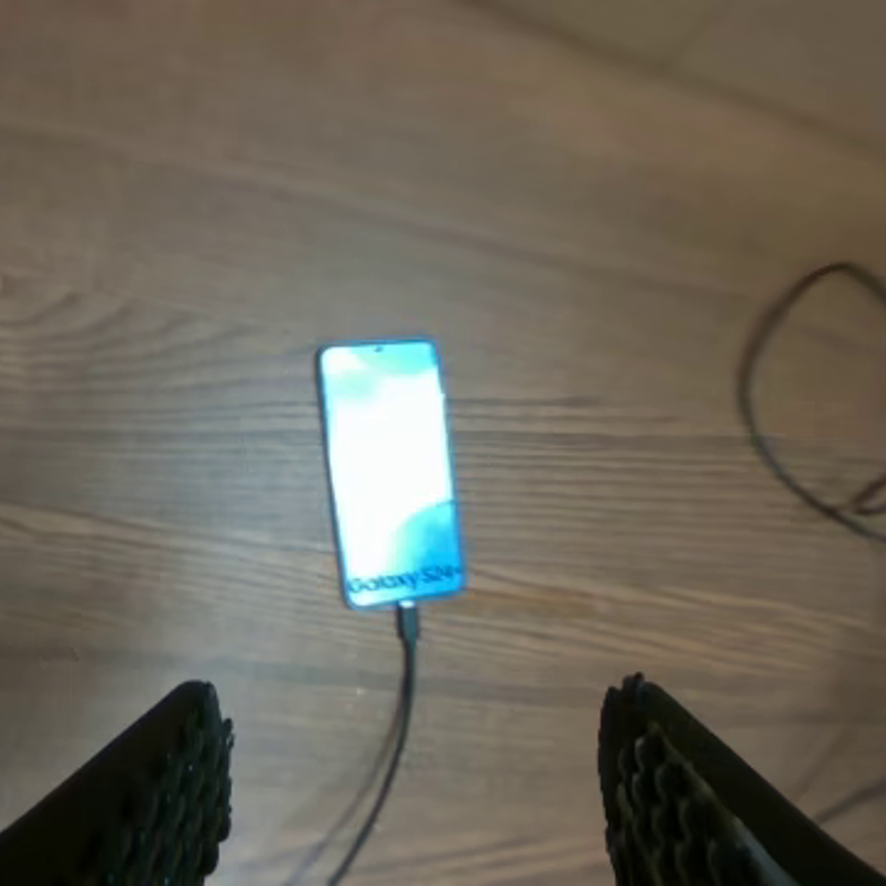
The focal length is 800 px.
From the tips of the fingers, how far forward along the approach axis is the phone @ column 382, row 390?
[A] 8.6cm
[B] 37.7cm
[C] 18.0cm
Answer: B
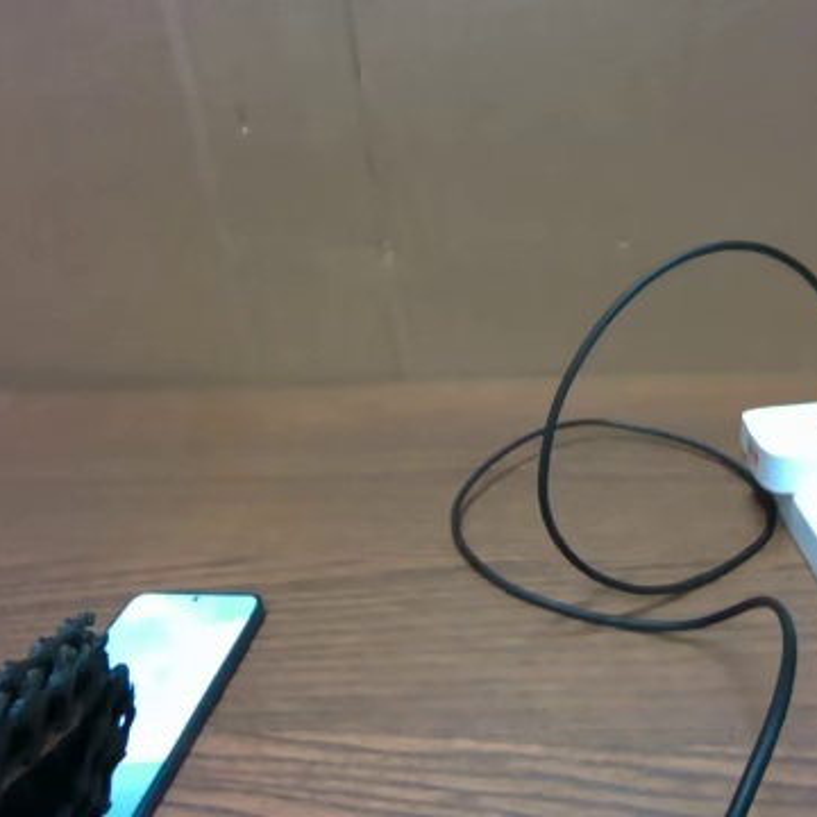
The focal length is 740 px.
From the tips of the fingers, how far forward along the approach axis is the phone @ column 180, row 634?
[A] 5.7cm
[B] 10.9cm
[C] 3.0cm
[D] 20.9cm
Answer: D
